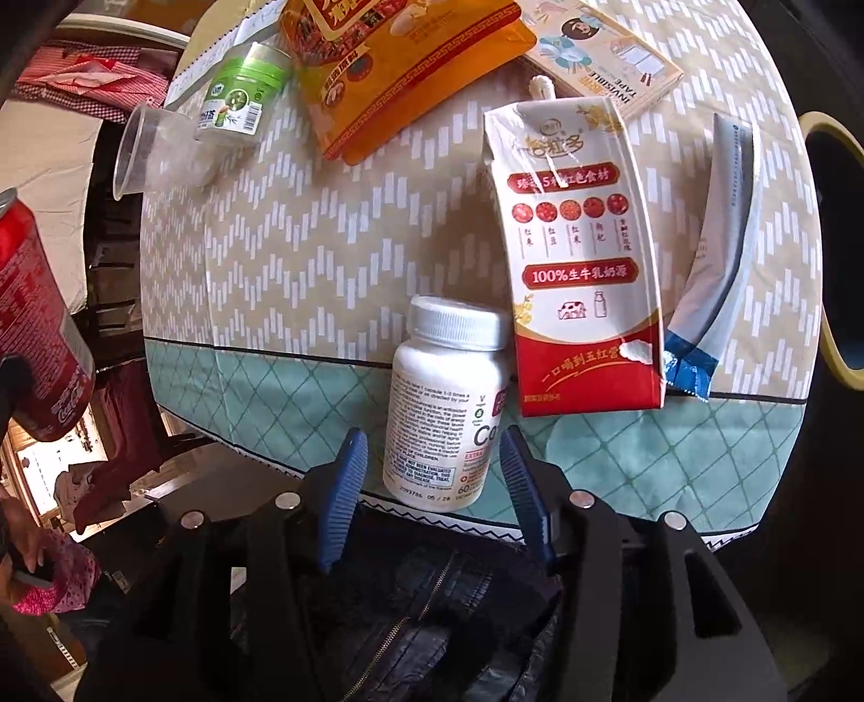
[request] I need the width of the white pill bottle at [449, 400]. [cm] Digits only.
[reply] 4
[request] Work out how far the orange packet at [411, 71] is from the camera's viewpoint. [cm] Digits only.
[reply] 10
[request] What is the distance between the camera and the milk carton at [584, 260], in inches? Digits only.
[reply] 4
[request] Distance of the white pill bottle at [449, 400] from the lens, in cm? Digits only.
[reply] 11
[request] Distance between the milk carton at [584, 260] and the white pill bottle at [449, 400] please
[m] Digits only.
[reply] 0.06
